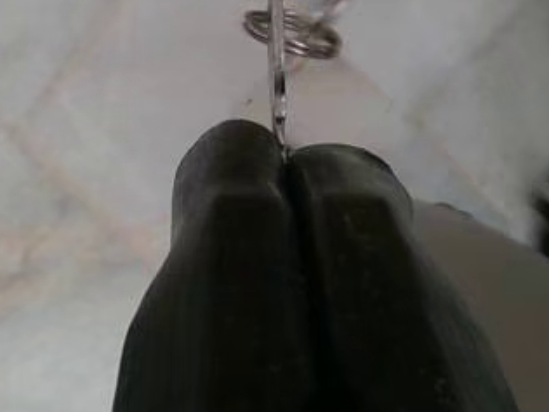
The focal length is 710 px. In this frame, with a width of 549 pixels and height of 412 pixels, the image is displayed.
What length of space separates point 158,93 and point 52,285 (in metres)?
0.197

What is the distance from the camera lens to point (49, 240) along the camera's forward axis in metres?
0.633

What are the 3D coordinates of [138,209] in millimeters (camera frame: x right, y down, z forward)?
(-122, 2, 634)

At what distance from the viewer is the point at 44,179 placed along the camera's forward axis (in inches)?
24.59

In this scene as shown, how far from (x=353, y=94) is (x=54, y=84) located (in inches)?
10.44

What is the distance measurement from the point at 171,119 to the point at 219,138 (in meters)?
0.544

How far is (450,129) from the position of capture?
25.52 inches

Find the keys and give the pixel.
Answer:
[280, 42]

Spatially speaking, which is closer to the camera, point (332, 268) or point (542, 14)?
point (332, 268)

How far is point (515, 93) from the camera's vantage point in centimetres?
64.8

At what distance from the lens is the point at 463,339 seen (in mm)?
64

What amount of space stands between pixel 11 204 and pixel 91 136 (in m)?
0.094

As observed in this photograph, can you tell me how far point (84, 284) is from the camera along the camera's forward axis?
2.102 feet

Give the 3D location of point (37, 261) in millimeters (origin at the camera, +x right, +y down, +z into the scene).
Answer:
(-212, 49, 635)

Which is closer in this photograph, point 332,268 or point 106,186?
point 332,268

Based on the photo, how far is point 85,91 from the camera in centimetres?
61.6

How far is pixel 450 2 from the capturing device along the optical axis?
63.1cm
